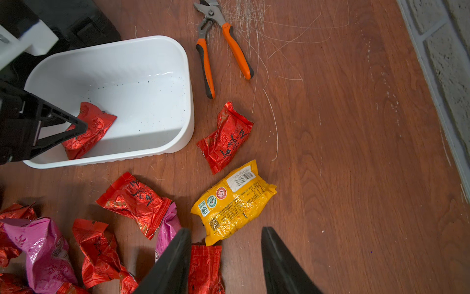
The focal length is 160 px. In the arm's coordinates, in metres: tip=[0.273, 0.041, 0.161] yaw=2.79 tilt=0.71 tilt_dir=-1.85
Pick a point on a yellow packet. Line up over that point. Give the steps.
Yellow packet: at (233, 201)
Where the gripper would land: (234, 210)
Offset right in the picture ≈ -0.001 m
Offset up in the picture ≈ 0.011 m
Picture right, in the arm's axes = (cos(yaw), sin(yaw)) = (cos(2.79), sin(2.79)) = (-0.939, 0.344)
Picture up, in the arm's axes = (-sin(yaw), cos(yaw)) = (-0.344, -0.939)
Move = offset right * picture right + offset up * picture up = -0.001 * (-0.939, 0.344) + 0.011 * (-0.344, -0.939) = (-0.003, -0.011) m
Goal = tip + move = (0.273, 0.041) + (-0.003, -0.011) = (0.270, 0.030) m
Distance to move = sqrt((-0.003)^2 + (-0.011)^2) = 0.011 m
Lined up already (within 0.02 m)? 0.011 < 0.02, so yes
